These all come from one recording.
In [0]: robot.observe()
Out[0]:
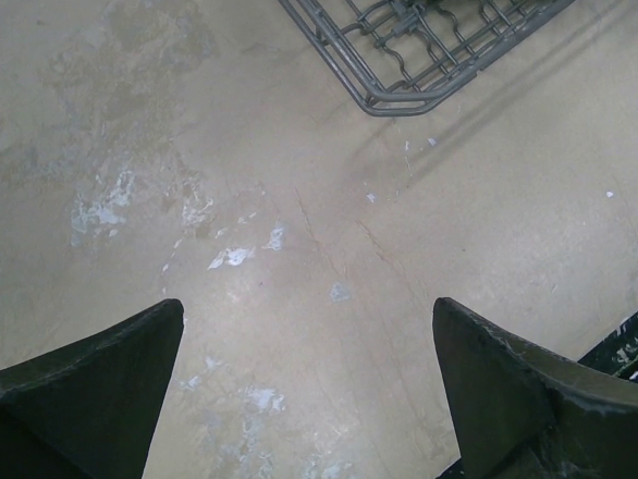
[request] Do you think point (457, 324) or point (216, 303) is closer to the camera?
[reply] point (457, 324)
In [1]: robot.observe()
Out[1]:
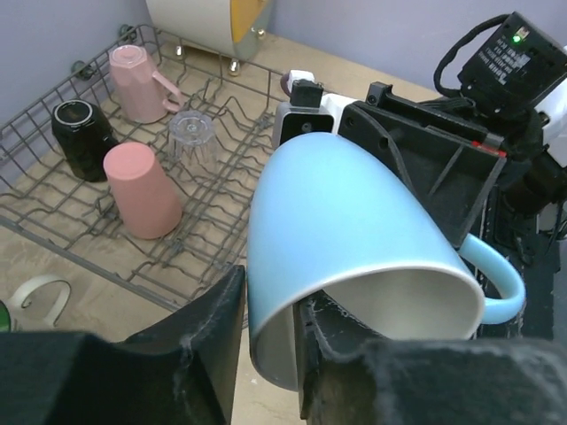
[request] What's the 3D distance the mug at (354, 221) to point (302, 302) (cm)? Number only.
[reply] 3.1
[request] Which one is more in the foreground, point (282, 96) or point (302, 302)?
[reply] point (302, 302)
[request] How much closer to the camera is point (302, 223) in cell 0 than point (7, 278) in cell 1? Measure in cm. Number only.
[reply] 10.6
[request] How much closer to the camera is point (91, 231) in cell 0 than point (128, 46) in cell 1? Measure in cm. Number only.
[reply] 20.0
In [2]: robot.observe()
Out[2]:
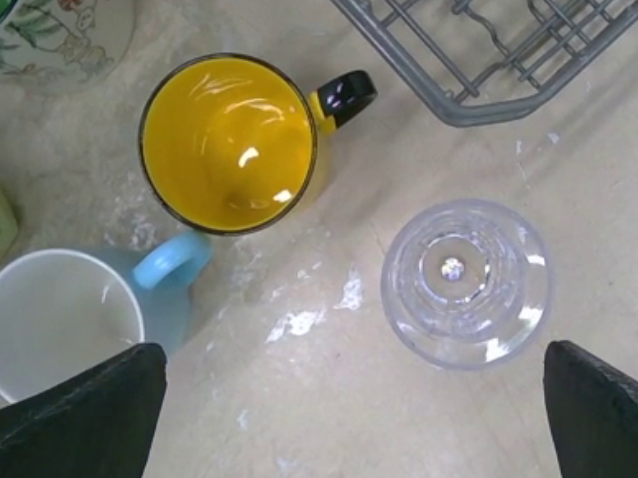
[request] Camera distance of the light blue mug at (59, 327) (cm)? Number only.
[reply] 38.6
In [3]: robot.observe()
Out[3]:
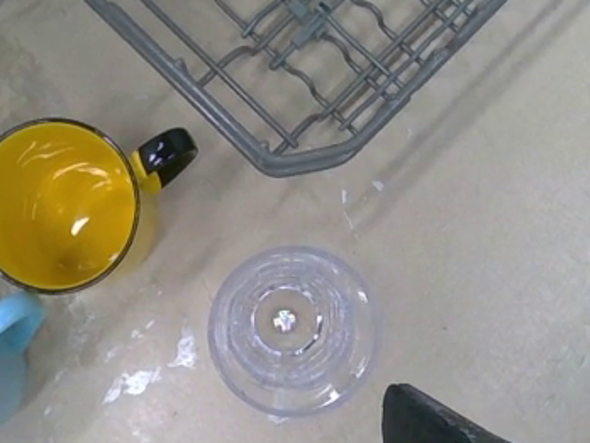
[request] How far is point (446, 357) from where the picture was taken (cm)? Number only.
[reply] 41.3
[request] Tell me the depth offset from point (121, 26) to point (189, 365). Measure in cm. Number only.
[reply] 7.5
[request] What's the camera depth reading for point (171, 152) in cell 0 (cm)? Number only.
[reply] 35.9
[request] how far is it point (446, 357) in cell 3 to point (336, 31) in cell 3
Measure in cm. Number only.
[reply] 21.1
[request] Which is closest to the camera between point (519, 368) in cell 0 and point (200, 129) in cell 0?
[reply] point (519, 368) in cell 0
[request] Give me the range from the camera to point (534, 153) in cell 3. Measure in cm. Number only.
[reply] 42.7
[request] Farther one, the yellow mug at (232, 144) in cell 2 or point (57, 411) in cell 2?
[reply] yellow mug at (232, 144) in cell 2
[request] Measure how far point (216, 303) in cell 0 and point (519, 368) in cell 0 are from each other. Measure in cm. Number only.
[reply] 30.5
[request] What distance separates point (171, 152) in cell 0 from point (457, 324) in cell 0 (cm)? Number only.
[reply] 30.6
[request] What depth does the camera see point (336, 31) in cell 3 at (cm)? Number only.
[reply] 42.3
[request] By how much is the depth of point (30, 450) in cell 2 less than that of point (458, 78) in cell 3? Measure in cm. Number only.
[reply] 33.2
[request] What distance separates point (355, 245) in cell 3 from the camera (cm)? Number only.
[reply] 41.6
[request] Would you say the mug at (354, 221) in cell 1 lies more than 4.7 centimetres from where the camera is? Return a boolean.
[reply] true
